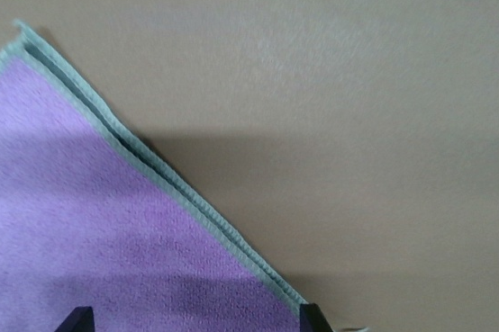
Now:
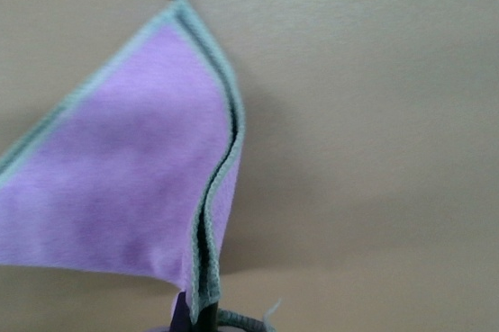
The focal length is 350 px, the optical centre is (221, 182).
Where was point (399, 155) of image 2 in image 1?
[299, 243]
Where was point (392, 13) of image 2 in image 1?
[296, 83]
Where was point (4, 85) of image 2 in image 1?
out of view
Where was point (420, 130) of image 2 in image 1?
[324, 218]
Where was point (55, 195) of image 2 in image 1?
out of view
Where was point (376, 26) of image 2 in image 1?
[278, 95]
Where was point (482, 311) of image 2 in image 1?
out of view
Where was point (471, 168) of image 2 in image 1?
[384, 272]
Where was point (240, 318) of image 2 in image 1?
moved
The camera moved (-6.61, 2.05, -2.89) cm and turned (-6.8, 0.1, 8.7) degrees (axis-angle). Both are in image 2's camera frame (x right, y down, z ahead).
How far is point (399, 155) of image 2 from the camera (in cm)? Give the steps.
In image 1: (299, 243)
Lens distortion: small
With the camera's turn undone = (299, 243) rotated by (6.8, -0.1, -8.7) degrees = (303, 189)
Shift in x = 303 - 399 = -96 px
Pixels from centre = 303 - 221 = 82 px
Depth = (focal length * move right - pixels from centre * move ahead) / shift = (350 * (-6.61) - 82 * (-2.89)) / (-96) = (-2313.5 - (-236.98)) / (-96) = -2076.52 / (-96) = 21.6 cm
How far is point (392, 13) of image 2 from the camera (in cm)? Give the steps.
In image 1: (296, 83)
Lens distortion: small
With the camera's turn undone = (296, 83) rotated by (6.8, -0.1, -8.7) degrees = (279, 26)
Shift in x = 279 - 392 = -113 px
Pixels from centre = 279 - 221 = 58 px
Depth = (focal length * move right - pixels from centre * move ahead) / shift = (350 * (-6.61) - 58 * (-2.89)) / (-113) = (-2313.5 - (-167.62)) / (-113) = -2145.88 / (-113) = 19.0 cm
